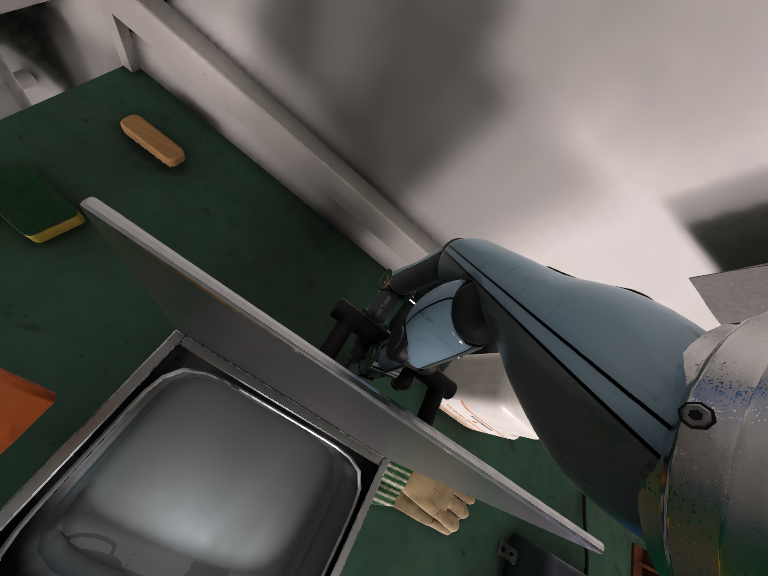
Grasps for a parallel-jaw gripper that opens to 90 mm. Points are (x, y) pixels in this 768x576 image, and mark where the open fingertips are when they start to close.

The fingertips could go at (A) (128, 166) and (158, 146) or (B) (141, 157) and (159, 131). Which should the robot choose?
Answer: B

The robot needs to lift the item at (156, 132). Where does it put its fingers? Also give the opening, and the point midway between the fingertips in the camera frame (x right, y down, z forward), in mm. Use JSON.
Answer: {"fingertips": [[140, 164], [168, 132]], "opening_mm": 83, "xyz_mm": [-404, -247, 495]}

